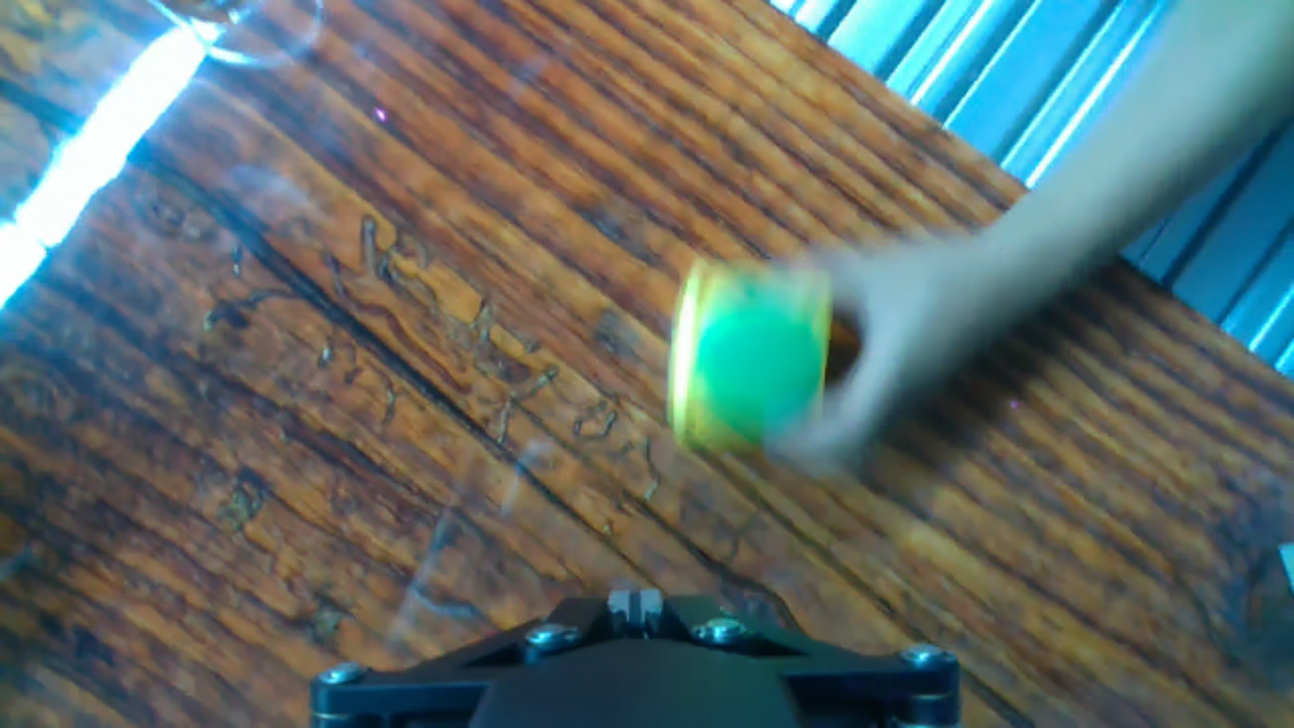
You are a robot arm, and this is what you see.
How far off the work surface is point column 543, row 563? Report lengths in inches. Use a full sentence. Measured up from the work surface, point column 543, row 563 is at 0.0 in.
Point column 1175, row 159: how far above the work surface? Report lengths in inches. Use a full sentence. Relative to the work surface, the height of point column 1175, row 159 is 4.1 in.
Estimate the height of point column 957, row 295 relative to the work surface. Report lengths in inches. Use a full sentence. Point column 957, row 295 is 3.9 in above the work surface.
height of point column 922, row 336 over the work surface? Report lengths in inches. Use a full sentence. Relative to the work surface, the height of point column 922, row 336 is 3.9 in.
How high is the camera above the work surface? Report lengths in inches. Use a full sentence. The lens's height over the work surface is 19.9 in.
